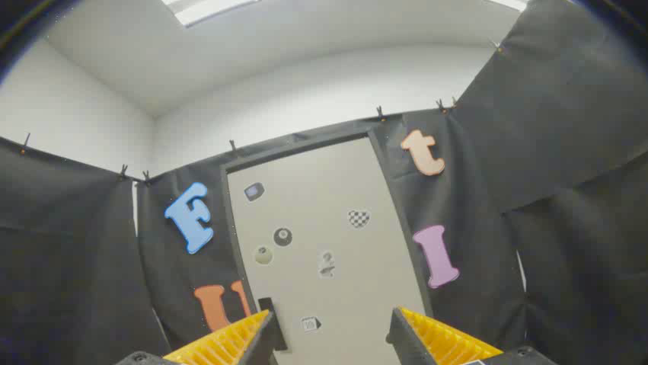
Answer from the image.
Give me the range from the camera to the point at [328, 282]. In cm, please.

Roughly 46 cm.

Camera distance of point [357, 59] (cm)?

Depth: 206 cm.

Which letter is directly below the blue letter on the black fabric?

U

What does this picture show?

A pale panel with small stickers on it stands in front of black fabric decorated with large colourful letters, with a gripper's yellow fingers in the foreground.

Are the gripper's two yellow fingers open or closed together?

Open

